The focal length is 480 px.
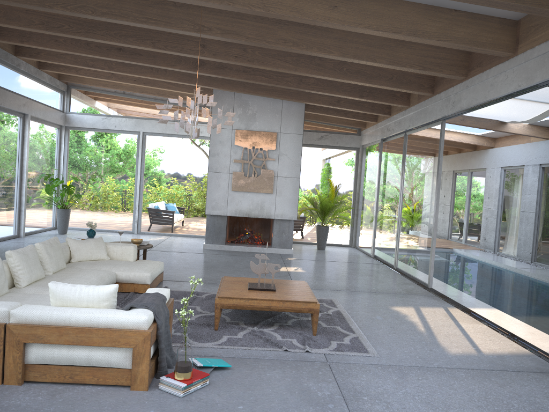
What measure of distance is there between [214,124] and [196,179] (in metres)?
7.75

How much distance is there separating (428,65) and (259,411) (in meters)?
5.15

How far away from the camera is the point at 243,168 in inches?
412

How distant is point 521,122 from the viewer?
10866 millimetres

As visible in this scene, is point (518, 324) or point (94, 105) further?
point (94, 105)

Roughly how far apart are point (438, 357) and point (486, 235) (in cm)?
1093

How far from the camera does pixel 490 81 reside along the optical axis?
19.3 ft

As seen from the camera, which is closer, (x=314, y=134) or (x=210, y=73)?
(x=210, y=73)

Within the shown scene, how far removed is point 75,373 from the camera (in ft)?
10.8

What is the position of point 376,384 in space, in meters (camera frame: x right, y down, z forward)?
(0.79, 1.38, 3.68)

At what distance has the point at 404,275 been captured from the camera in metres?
8.81

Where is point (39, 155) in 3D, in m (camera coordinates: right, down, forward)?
(-5.55, -1.20, 11.26)

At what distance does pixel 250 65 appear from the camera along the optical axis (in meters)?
7.57

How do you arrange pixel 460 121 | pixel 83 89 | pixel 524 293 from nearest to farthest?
1. pixel 524 293
2. pixel 460 121
3. pixel 83 89

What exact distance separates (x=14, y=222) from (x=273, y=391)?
887cm

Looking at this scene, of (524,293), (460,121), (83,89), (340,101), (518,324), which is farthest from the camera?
(83,89)

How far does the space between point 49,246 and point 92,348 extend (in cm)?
254

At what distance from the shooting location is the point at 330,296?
21.9 ft

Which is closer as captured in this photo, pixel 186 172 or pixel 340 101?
pixel 340 101

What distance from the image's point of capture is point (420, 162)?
28.0 feet

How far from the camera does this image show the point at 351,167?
12.8 m

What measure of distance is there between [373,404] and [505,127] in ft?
33.3

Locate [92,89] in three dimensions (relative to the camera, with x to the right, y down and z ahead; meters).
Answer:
(-4.72, -3.01, 12.32)
